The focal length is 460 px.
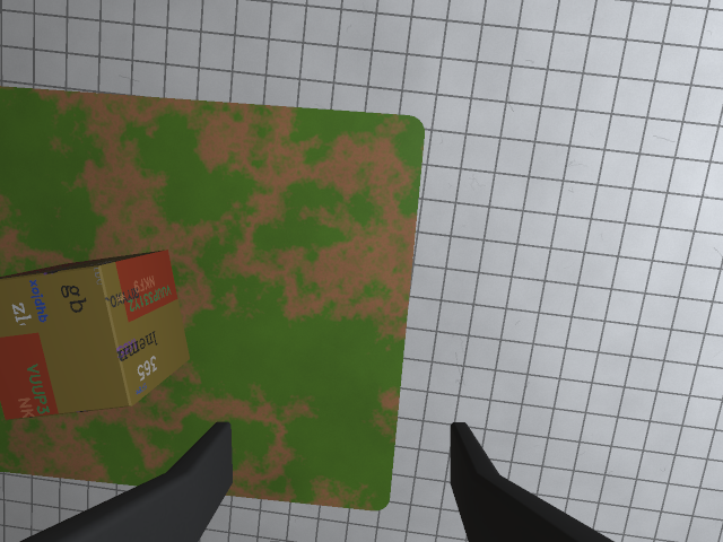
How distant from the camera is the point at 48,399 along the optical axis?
0.717 feet

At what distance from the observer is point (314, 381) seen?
0.922ft

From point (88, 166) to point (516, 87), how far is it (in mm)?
245

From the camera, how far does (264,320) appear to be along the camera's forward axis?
0.277 metres

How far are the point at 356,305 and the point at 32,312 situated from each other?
16.0cm

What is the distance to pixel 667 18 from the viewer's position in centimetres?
24.1

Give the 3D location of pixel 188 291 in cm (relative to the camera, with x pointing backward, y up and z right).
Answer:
(-27.7, -1.2, -10.3)

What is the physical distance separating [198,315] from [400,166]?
14.8 centimetres

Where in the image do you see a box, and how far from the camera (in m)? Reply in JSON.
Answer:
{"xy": [88, 334], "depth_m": 0.212}

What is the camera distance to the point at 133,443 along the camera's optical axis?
29.4cm

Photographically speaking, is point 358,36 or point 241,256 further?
point 241,256

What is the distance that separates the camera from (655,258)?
0.853ft

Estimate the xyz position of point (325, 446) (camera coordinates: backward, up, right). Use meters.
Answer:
(-0.287, -0.109, -0.022)

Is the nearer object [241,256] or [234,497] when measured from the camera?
[241,256]

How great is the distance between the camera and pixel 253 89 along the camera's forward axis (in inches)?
10.13

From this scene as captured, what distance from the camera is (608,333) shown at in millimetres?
268

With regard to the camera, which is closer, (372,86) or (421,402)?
(372,86)

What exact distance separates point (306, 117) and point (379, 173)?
0.165 feet
